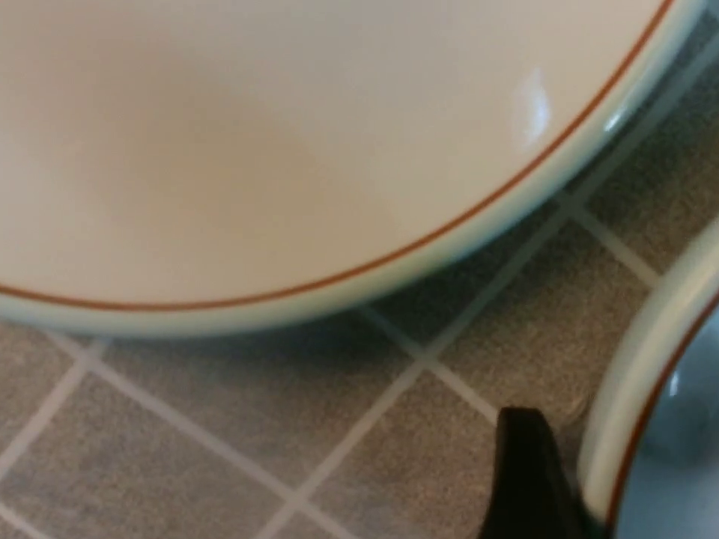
- camera range to point (75,462): 138 mm
- Euclidean distance point (520,404) to point (405,422): 23 mm
- point (405,422) z-depth: 134 mm
- point (205,357) to point (648,183) dist: 88 mm
- straight-line distance point (603,133) to point (213,155): 61 mm
- depth reading for point (648,183): 119 mm
